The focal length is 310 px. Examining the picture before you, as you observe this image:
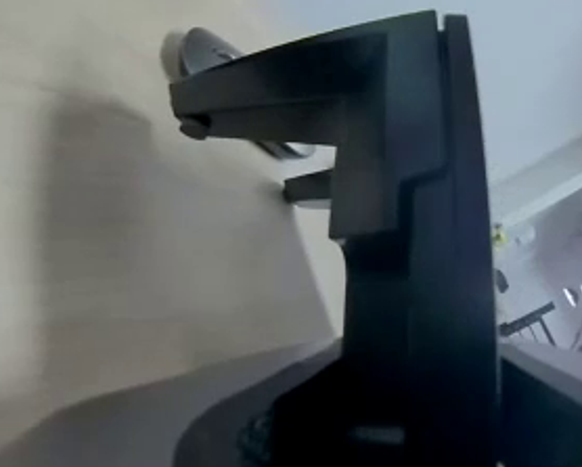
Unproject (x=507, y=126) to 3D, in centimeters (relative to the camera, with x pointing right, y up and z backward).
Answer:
(126.1, 63.6, -150.2)

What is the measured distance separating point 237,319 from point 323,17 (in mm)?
1005

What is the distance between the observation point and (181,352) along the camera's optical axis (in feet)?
0.330

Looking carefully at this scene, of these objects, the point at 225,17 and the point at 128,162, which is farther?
the point at 225,17

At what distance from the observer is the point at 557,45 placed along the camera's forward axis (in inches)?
37.52

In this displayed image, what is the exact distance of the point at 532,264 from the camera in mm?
3517

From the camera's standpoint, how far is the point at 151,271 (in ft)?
0.339

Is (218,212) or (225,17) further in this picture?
(225,17)

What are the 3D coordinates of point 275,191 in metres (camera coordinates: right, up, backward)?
(-0.010, 0.024, -0.192)

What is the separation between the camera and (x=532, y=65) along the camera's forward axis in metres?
1.076

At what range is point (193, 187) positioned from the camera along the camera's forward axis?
0.447ft

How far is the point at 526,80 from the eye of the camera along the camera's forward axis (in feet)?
3.828

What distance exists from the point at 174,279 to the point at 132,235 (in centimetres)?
1.9

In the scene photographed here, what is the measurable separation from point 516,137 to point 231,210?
84.20 inches

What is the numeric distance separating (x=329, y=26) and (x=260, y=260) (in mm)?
989

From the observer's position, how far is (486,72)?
1.112 meters

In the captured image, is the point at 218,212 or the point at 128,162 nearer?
the point at 128,162
